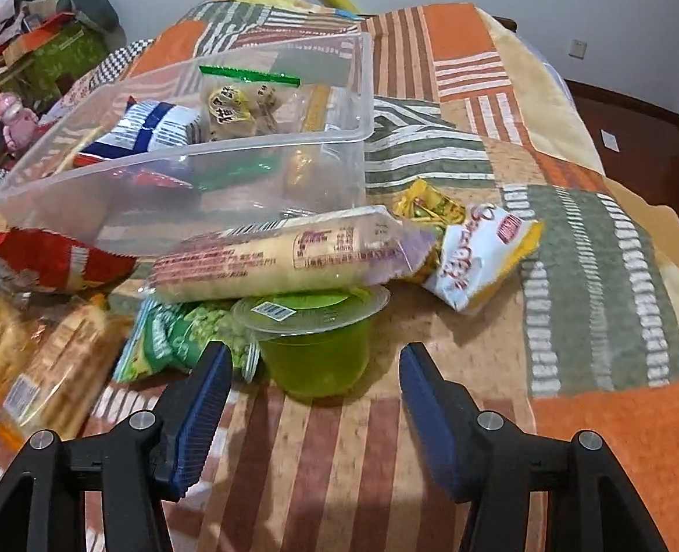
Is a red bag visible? Yes.
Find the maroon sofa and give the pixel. Not visible.
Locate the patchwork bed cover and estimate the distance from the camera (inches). 603,285, 6 inches
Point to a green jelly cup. 315,344
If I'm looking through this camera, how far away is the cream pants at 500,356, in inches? Cream pants not visible.
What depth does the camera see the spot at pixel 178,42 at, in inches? 21
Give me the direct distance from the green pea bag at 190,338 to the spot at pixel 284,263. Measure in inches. 2
